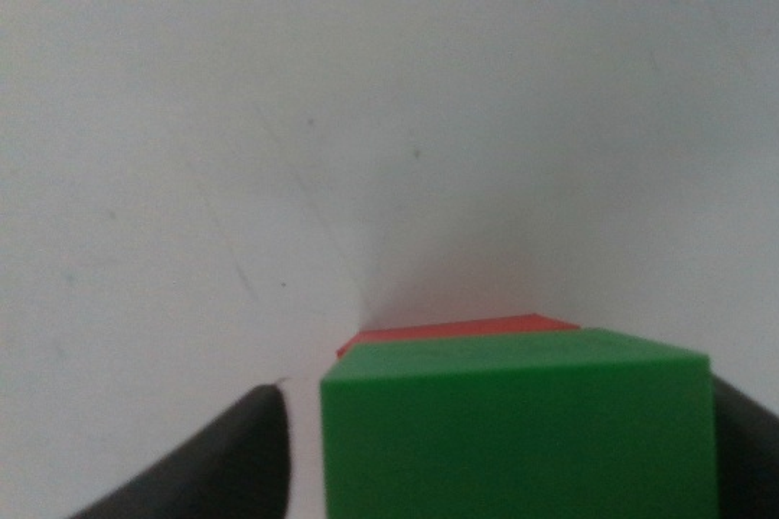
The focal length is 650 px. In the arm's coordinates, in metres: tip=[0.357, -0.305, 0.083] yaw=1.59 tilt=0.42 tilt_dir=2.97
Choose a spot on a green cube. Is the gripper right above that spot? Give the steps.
Green cube: pixel (512, 426)
Spot straight below the gripper: (489, 419)
Gap right in the image ≈ 0.000 m
Gap up in the image ≈ 0.007 m
Image right, in the arm's axes = (cos(yaw), sin(yaw)) = (cos(1.59), sin(1.59)) = (-0.019, 1.000)
Image up, in the arm's axes = (-sin(yaw), cos(yaw)) = (-1.000, -0.019)
Move = gap right × image right + gap up × image up = 0.000 × (-0.019, 1.000) + 0.007 × (-1.000, -0.019) = (-0.007, 0.000) m
Goal = tip + move = (0.357, -0.305) + (-0.007, 0.000) = (0.350, -0.305) m
Length of the move = √((-0.007)² + 0.000²) = 0.007 m
Lined up (within 0.02 m)? 0.007 < 0.02, so yes
